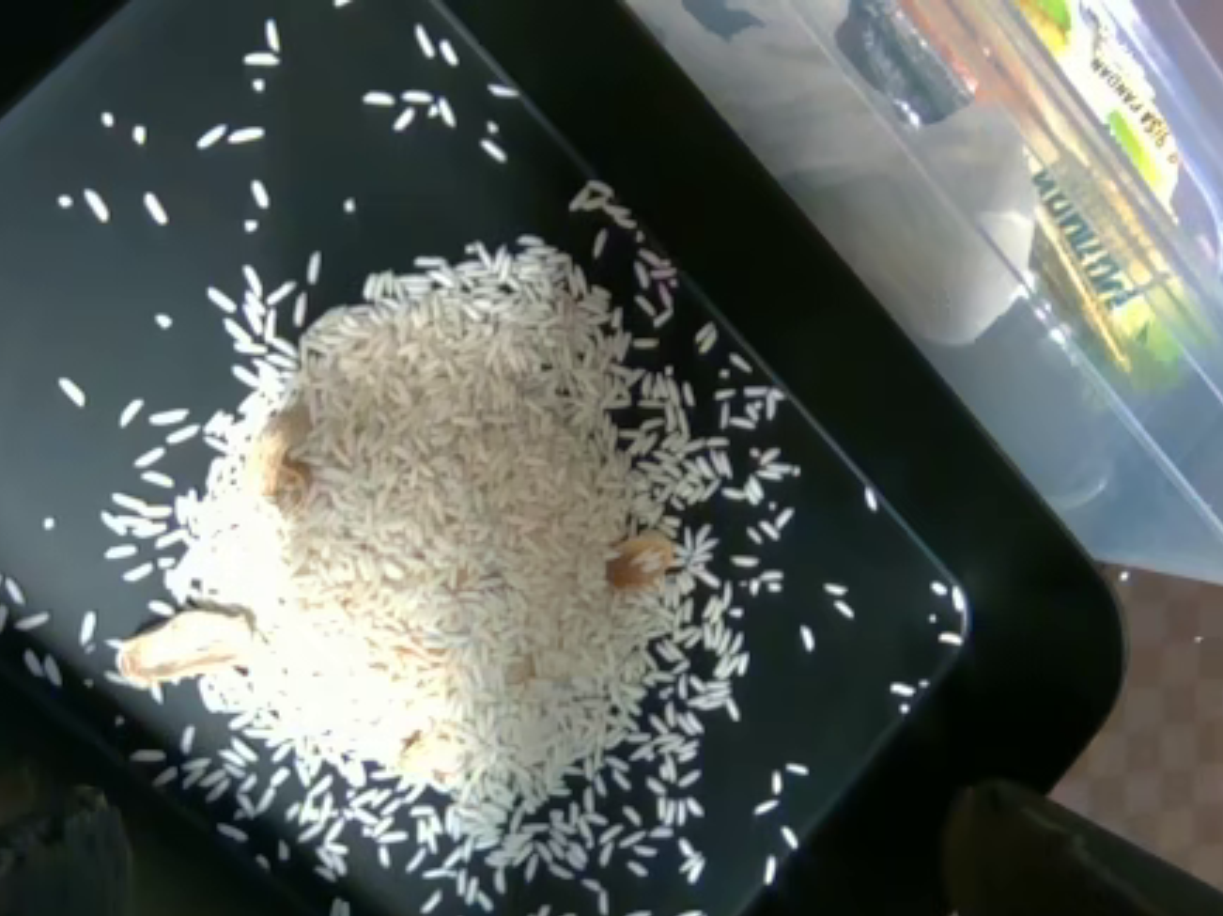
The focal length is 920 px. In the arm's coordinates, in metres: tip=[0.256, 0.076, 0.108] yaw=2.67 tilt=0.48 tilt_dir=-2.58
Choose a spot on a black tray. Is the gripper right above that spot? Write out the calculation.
Black tray: at (576, 57)
Where the gripper would land: (394, 635)
Error right in the picture ≈ 0.035 m
Error up in the picture ≈ 0.125 m
Picture right, in the arm's axes = (cos(yaw), sin(yaw)) = (cos(2.67), sin(2.67)) = (-0.891, 0.454)
Picture up, in the arm's axes = (-sin(yaw), cos(yaw)) = (-0.454, -0.891)
Move = error right · picture right + error up · picture up = 0.035 · (-0.891, 0.454) + 0.125 · (-0.454, -0.891) = (-0.088, -0.095) m
New position = tip + move = (0.256, 0.076) + (-0.088, -0.095) = (0.168, -0.019) m
Distance to move = √((-0.088)² + (-0.095)²) = 0.129 m
Lined up (within 0.02 m)? 0.129 ≥ 0.02, so no
